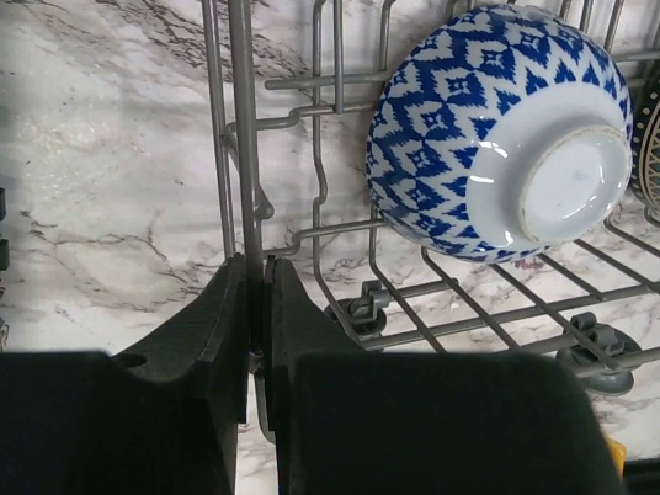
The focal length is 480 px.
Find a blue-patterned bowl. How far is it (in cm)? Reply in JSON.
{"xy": [498, 152], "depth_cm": 16.9}
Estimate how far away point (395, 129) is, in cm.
18.6
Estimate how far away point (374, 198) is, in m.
0.209
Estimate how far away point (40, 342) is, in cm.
23.7
